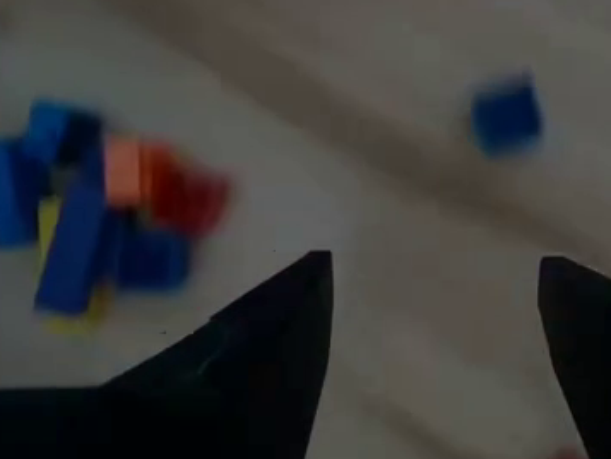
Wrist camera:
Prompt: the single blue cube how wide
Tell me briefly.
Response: The single blue cube: about 0.036 meters.

